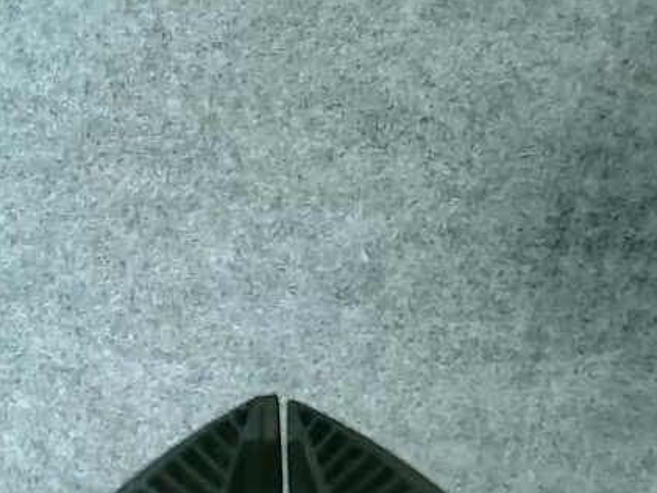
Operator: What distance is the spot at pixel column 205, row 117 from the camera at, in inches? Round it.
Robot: 10
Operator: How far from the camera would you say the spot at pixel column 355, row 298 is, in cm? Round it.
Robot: 23
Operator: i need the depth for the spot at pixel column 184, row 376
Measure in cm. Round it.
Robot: 25
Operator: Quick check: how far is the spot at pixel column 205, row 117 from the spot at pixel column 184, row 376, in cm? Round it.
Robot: 9
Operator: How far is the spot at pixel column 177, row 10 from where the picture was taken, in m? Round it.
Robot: 0.25
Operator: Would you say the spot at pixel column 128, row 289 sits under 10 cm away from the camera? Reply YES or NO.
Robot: NO.
